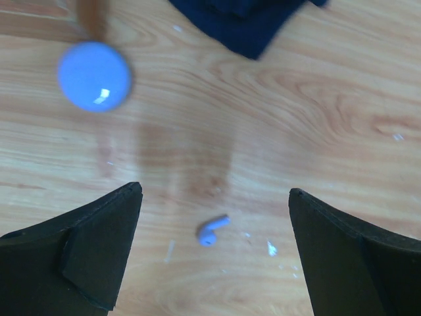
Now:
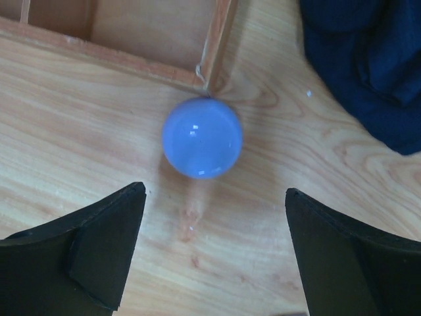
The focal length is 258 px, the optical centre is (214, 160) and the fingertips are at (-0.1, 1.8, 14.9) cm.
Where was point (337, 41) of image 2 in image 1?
out of view
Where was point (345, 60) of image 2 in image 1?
out of view
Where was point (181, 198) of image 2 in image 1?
[94, 138]
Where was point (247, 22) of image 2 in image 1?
out of view
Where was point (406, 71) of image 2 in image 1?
out of view
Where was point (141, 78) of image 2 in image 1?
[27, 38]
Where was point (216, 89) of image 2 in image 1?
[98, 35]
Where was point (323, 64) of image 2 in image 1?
out of view
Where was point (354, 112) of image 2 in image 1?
[212, 34]
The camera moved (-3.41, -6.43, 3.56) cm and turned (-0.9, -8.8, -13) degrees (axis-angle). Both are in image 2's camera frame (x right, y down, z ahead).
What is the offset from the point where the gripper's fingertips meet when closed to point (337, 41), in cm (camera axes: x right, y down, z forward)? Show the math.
Same point in image 1: out of view, so can't triangulate
Depth ≈ 14.1 cm
Right of the camera = (x − centre x) × depth / focal length = (337 − 214) × 14.1 / 258 = 6.7 cm
Down from the camera = (y − centre y) × depth / focal length = (41 − 160) × 14.1 / 258 = -6.5 cm
Offset = (right, down, depth) − fingertips = (6.7, -6.5, 14.1) − (-0.1, 1.8, 14.9) = (6.8, -8.3, -0.8) cm
Would the fingertips close on that exact spot? no
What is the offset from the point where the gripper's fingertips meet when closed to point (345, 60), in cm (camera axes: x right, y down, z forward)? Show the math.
Same point in image 1: out of view, so can't triangulate
Depth ≈ 14.2 cm
Right of the camera = (x − centre x) × depth / focal length = (345 − 214) × 14.2 / 258 = 7.2 cm
Down from the camera = (y − centre y) × depth / focal length = (60 − 160) × 14.2 / 258 = -5.5 cm
Offset = (right, down, depth) − fingertips = (7.2, -5.5, 14.2) − (-0.1, 1.8, 14.9) = (7.3, -7.3, -0.7) cm
Would the fingertips close on that exact spot? no
